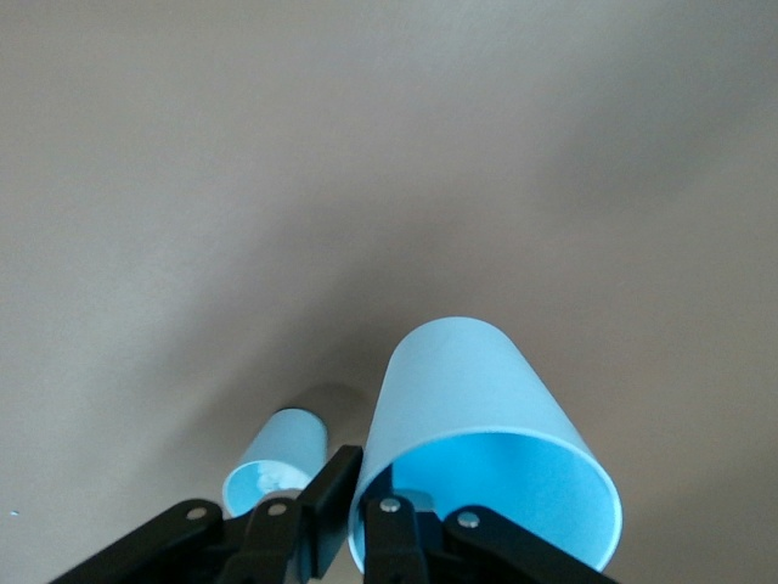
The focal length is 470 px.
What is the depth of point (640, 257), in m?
0.355
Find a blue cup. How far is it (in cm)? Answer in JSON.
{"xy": [488, 456], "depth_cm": 19.2}
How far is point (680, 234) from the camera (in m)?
0.346
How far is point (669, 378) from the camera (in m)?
0.393
